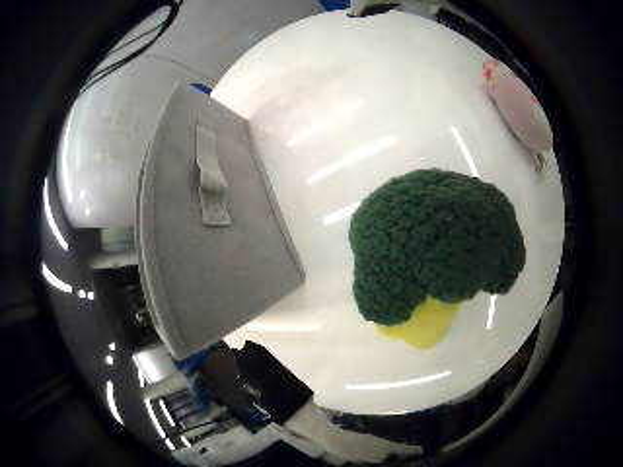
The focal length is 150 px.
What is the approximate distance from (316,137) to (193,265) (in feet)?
0.632

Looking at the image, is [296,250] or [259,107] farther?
[259,107]

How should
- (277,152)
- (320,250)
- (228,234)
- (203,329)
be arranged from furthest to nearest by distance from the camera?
(277,152) > (320,250) > (228,234) > (203,329)

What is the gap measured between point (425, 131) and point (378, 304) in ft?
0.591

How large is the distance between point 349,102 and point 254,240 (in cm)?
20.8

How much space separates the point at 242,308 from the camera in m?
0.096

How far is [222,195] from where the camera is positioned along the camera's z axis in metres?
0.125

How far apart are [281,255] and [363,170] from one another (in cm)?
13.3

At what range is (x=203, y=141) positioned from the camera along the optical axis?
0.402 feet

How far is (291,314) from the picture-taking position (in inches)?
7.75

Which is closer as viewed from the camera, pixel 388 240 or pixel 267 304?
pixel 388 240

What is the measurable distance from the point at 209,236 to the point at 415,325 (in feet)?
0.569

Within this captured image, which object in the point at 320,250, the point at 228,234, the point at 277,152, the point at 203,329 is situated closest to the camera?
the point at 203,329

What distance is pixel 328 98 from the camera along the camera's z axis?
0.161 m

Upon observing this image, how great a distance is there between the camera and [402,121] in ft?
0.404

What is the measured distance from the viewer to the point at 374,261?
0.230ft

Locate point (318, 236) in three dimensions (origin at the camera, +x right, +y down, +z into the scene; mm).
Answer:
(11, 8, 175)

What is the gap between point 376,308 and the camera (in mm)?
68

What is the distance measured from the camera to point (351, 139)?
152 mm

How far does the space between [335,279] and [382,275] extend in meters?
0.107

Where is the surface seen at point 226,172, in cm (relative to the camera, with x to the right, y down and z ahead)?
(-9.2, -6.4, 14.3)

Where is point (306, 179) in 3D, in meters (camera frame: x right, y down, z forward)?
(-0.003, -0.064, 0.180)
